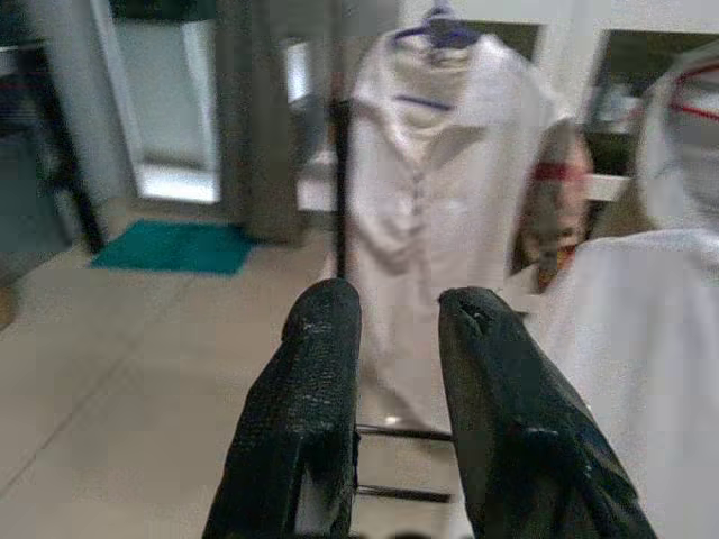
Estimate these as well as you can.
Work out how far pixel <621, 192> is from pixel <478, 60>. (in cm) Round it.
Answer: 34 cm
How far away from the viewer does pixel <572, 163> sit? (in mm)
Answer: 456 mm
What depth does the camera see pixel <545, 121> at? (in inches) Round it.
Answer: 18 in
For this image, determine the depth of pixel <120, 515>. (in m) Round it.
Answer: 0.81 m
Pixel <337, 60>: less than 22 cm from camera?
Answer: no
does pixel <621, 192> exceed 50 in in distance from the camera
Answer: no
